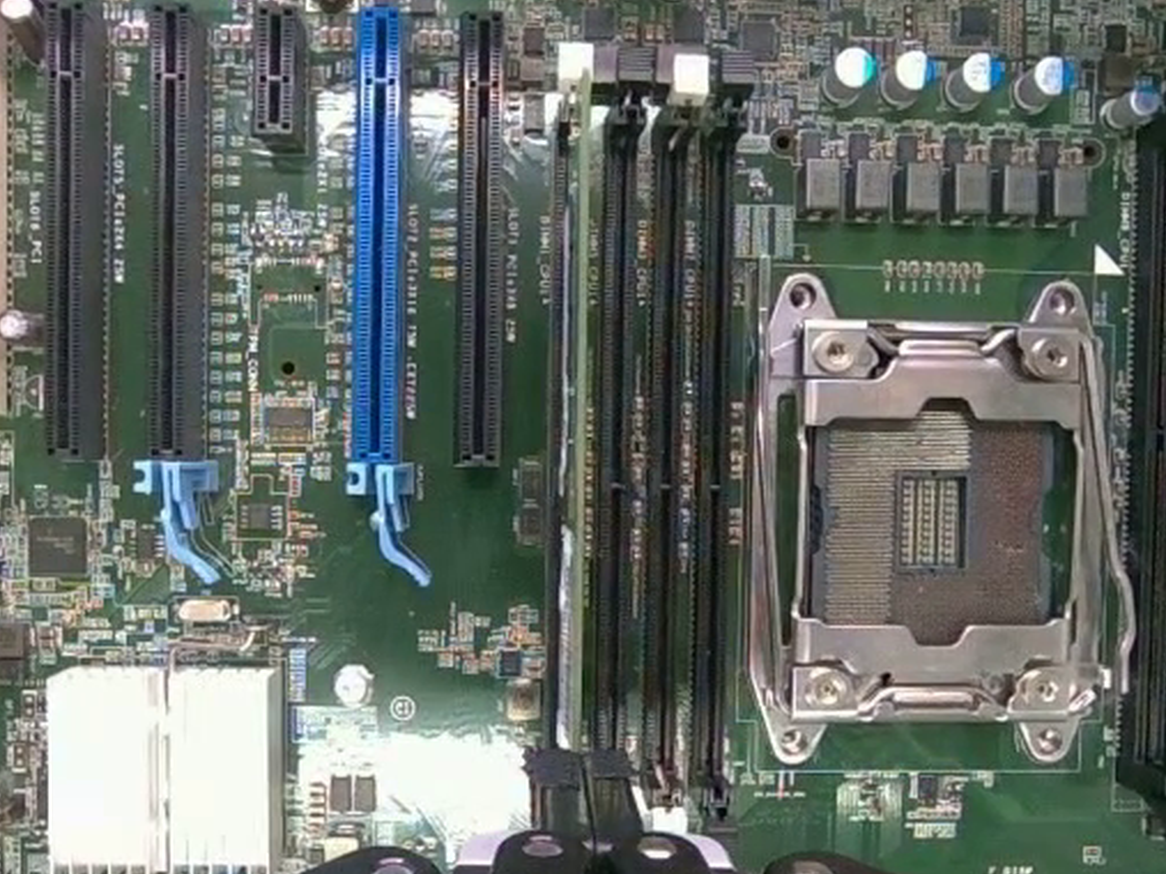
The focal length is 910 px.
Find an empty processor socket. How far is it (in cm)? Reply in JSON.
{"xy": [934, 509], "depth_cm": 19.0}
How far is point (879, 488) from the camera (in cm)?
18.9
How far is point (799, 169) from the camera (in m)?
0.19
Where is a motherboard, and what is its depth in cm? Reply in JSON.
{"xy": [316, 622], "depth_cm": 18.9}
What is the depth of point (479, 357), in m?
0.19
